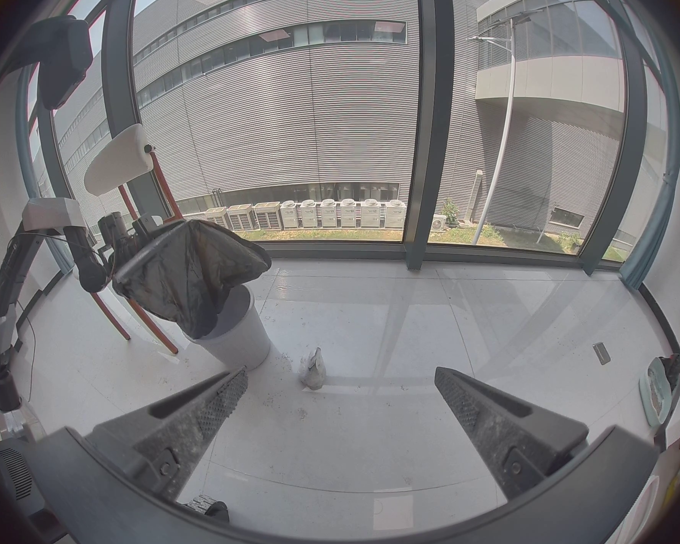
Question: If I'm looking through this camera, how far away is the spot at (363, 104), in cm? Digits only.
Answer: 65.2

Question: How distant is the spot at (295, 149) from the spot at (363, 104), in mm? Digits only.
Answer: 345

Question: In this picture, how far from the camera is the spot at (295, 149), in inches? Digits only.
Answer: 31.0

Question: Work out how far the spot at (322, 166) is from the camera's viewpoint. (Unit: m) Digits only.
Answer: 0.837

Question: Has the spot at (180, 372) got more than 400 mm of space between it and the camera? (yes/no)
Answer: Yes.

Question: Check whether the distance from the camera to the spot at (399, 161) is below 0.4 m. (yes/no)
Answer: No.

